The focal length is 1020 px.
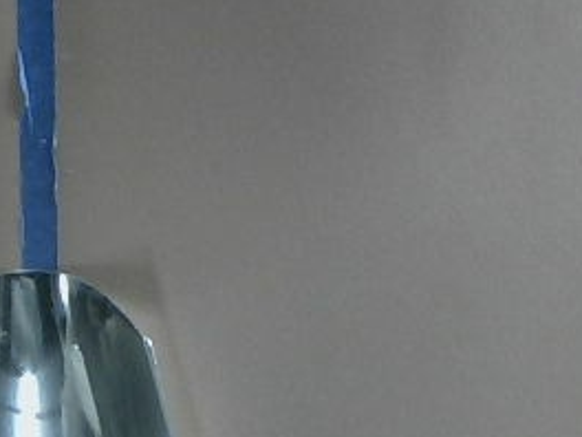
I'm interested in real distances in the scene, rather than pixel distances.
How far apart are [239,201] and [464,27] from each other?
0.261 feet

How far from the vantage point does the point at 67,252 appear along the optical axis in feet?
0.93

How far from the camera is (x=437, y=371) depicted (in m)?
0.30

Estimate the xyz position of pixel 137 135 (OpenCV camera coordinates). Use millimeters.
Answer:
(-42, -23, 280)

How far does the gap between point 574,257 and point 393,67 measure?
76 millimetres

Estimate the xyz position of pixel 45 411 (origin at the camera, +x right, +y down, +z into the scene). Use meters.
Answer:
(-0.065, 0.051, 0.275)

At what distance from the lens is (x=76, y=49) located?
273 mm

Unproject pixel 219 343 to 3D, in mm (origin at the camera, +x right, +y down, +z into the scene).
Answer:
(-21, 35, 295)

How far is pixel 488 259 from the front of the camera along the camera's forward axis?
11.76 inches

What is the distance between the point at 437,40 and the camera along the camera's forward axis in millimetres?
284

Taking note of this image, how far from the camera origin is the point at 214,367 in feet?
0.97

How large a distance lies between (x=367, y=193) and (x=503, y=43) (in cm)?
5.7

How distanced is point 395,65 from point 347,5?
0.071 ft

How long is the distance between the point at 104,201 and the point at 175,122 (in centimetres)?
3.0

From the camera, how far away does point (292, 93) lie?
282 mm

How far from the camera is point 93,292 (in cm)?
28.1

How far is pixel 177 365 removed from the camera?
29.6cm
